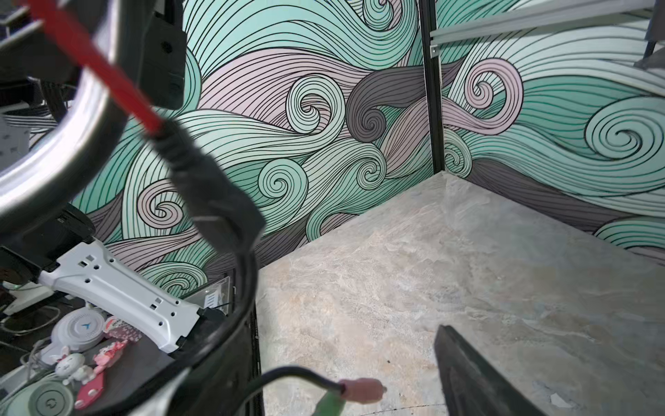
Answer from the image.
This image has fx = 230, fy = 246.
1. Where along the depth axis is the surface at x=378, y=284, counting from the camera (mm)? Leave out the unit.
540
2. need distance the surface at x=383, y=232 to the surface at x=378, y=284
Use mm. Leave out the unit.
167
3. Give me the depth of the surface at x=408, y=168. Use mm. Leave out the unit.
842
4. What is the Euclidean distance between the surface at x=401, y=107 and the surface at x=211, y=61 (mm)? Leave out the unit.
527
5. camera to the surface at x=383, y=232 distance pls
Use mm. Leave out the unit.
673
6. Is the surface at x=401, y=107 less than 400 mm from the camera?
No.
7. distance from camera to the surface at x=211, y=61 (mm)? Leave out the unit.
525
